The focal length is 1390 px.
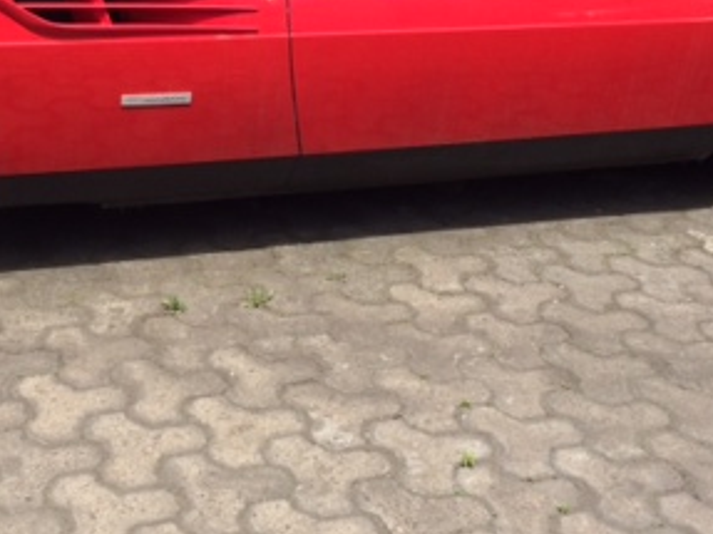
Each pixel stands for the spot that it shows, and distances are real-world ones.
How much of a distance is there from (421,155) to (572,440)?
95 centimetres

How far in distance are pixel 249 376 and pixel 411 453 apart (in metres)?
0.45

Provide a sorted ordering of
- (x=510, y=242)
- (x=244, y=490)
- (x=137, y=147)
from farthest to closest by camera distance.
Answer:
(x=510, y=242) → (x=137, y=147) → (x=244, y=490)

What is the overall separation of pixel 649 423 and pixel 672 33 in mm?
1129

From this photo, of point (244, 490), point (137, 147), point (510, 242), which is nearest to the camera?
point (244, 490)

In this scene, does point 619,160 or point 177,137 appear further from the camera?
point 619,160

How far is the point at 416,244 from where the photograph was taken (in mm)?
3861

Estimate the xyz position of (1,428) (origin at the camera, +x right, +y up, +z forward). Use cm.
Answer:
(-75, -34, 291)

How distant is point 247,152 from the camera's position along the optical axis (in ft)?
11.2

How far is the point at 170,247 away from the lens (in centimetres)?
376

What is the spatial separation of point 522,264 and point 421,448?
0.98 metres

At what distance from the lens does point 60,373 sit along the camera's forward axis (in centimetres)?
312

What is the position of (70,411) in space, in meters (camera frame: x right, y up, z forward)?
(-0.62, -0.31, 2.98)

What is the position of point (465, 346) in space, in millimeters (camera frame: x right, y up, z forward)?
(258, -187, 3355)

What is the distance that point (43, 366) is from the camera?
10.3 ft

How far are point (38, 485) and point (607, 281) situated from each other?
1.67 meters

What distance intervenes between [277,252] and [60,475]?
1155mm

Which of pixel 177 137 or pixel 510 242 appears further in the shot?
pixel 510 242

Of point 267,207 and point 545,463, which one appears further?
point 267,207

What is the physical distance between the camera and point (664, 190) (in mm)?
4358

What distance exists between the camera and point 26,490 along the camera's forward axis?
2719mm

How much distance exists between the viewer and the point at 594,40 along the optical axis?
3.60 metres

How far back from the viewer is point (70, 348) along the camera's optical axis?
3224 millimetres
